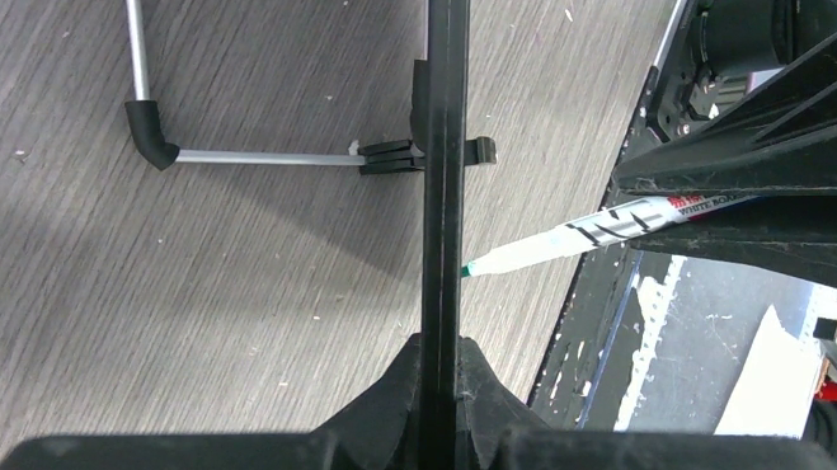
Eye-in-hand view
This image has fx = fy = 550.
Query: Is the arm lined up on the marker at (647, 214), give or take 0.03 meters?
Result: No
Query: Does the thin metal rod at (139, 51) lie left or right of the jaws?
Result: Left
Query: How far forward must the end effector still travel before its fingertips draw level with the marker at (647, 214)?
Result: About 0.033 meters
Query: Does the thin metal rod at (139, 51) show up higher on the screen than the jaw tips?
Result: Yes
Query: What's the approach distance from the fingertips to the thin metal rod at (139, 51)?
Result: About 0.114 meters
